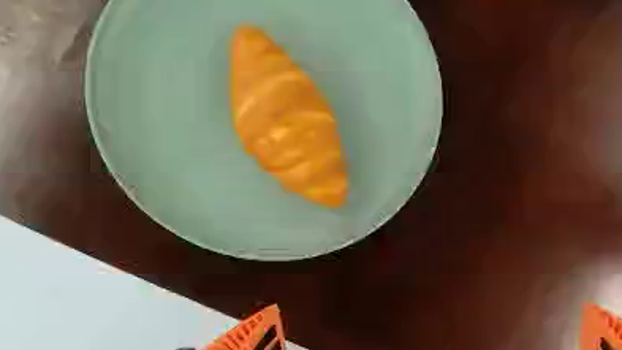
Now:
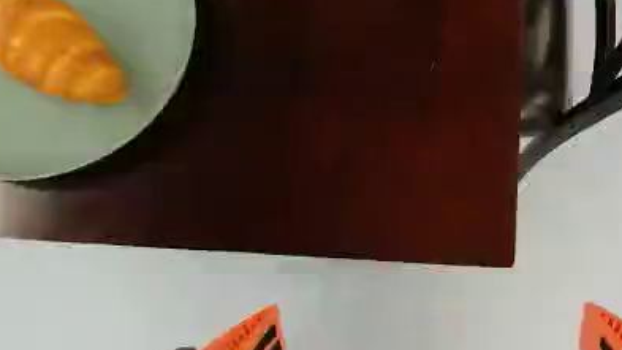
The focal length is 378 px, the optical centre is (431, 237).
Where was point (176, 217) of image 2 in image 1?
[336, 329]
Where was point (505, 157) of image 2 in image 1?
out of view
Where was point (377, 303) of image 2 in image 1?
hidden
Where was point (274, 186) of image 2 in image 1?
[433, 330]
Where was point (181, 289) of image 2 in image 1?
hidden
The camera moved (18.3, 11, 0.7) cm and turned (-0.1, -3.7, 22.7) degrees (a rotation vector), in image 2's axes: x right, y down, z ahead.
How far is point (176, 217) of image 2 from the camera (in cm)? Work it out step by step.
Match in image 1: (336, 329)
Lens distortion: small
Without the rotation = (336, 329) rotated by (0.1, 3.7, -22.7) degrees = (403, 352)
Parallax in x = 403 - 176 = 227 px
Pixels from centre = 403 - 431 = -28 px
Depth = (focal length × move right - pixels from centre × move ahead) / parallax = (378 × 18.3 - (-28) × 0.7) / 227 = (6917.4 - (-19.6)) / 227 = 6937 / 227 = 30.6 cm
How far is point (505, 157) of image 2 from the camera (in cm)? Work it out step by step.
Match in image 1: out of view, so can't triangulate
Depth ≈ 33.6 cm
